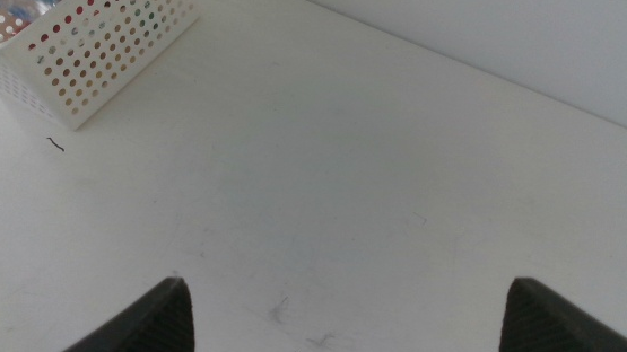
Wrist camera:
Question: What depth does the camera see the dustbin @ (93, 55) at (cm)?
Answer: It's roughly 55.2 cm from the lens.

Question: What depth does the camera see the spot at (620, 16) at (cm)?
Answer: It's roughly 46.4 cm from the lens.

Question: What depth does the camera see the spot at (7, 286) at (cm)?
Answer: It's roughly 49.2 cm from the lens.

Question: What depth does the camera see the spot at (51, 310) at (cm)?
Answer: It's roughly 47.6 cm from the lens.

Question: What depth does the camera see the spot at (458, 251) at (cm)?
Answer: It's roughly 48.2 cm from the lens.

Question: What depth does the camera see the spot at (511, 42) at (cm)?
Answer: It's roughly 55.8 cm from the lens.

